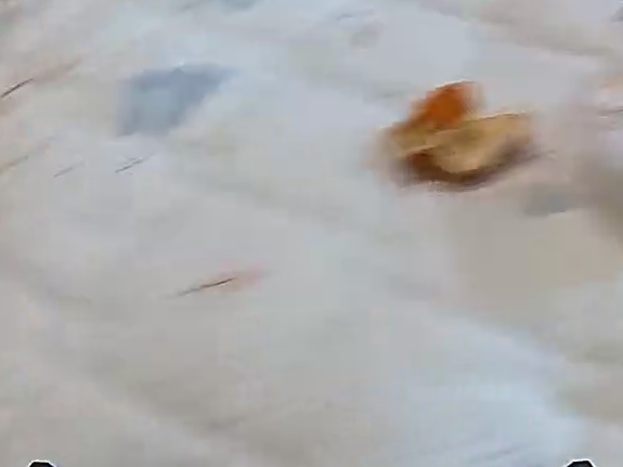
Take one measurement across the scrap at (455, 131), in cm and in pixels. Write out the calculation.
Real size: about 3.9 cm
Edge pixels: (422, 98), (497, 173)
Size in pixels = sqrt((497 - 422)^2 + (173 - 98)^2) = 106 px
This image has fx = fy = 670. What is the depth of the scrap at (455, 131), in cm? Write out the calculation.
Depth = focal length * real size / size in pixels = 670 * 3.9 / 106 = 24.7 cm
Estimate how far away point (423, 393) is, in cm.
17.2
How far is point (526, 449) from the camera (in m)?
0.160
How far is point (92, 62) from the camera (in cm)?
29.5
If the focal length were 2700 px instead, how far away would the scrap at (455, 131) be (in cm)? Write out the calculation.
Depth = focal length * real size / size in pixels = 2700 * 3.9 / 106 = 99.3 cm
